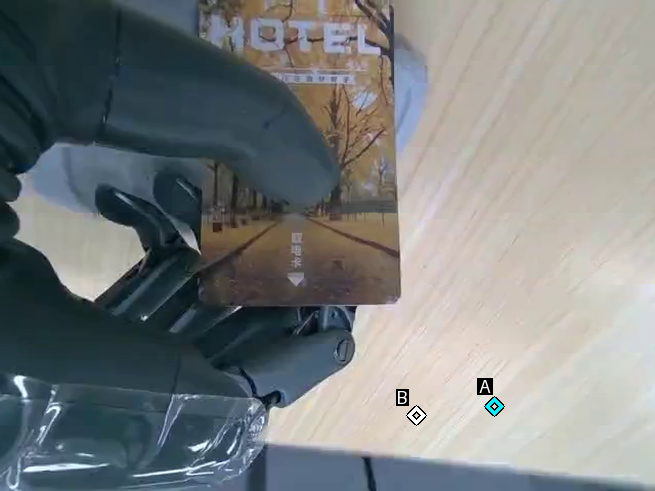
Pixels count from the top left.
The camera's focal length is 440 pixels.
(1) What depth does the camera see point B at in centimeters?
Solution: It's 31.5 centimeters away.
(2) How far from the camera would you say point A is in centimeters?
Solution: The camera is 32.0 centimeters from point A.
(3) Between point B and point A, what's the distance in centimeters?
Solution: Looks like 5.9 centimeters.
